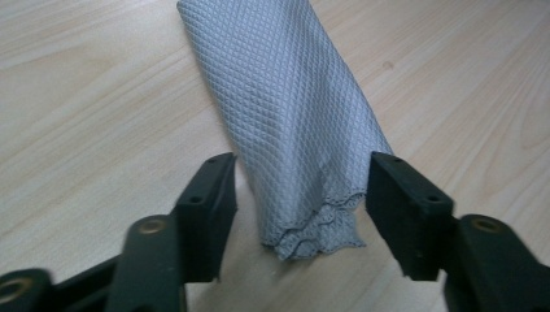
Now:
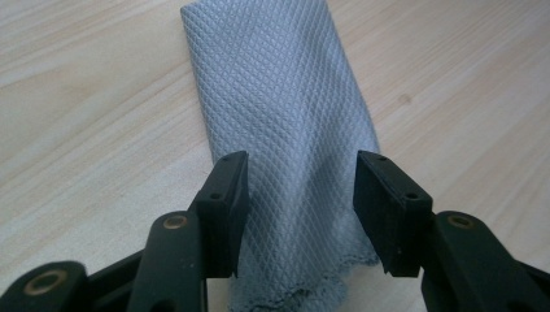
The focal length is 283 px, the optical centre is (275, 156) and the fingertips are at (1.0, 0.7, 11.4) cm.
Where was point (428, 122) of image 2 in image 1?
[410, 83]
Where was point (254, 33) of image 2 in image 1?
[245, 16]
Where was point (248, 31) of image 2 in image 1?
[239, 17]
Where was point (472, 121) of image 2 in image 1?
[446, 81]
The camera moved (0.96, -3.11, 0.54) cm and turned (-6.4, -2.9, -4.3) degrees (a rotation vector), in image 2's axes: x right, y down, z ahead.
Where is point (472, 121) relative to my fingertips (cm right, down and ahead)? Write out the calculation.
In image 1: (446, 81)
Lens distortion: small
Corrected for the turn = (446, 81) rotated by (6.4, 2.9, 4.3) degrees = (480, 58)
Parallax in y = 58 − 121 = -63 px
Pixels from centre = 58 − 156 = -98 px
Depth = (focal length × move down − pixels from centre × move ahead) / parallax = (283 × (-3.11) − (-98) × 0.54) / (-63) = (-880.13 − (-52.92)) / (-63) = -827.21 / (-63) = 13.1 cm
Right of the camera ≈ 9.3 cm
Down from the camera ≈ -1.6 cm
From the fingertips = (right, down, depth) − fingertips = (9.3, -1.6, 13.1) − (1.0, 0.7, 11.4) = (8.3, -2.3, 1.7) cm
Would the fingertips close on that exact spot? no
